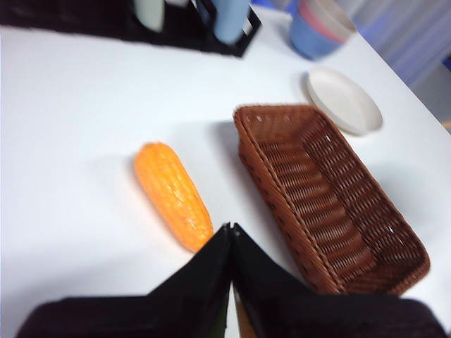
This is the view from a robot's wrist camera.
Query: Sideways adjustment for the corn? Reply in plain English.
Result: Compared with the fingertips, the corn sits off to the side by 6.8 centimeters to the left.
Query: In the gripper's own coordinates, how far up or down is the basket at 353,244 from its approach axis? Reply in plain English.
Result: The gripper's vertical error to the basket at 353,244, expressed in its own frame, is 17.4 centimeters down.
Query: How far should the end effector advance along its axis to be level with the corn? Reply in plain English.
Result: To be level with the corn, the gripper must still advance 18.4 centimeters.
Query: What is the forward (approach-axis) distance from the jaw tips to the basket at 353,244? Reply in plain English.
Result: The basket at 353,244 lies ahead of the gripper tips, along the gripper axis, by 25.4 centimeters.
Query: What's the horizontal offset of the basket at 353,244 from the tool tip in this view? Reply in plain English.
Result: The left/right gap between the gripper fingers and the basket at 353,244 measures 16.4 centimeters to the right.
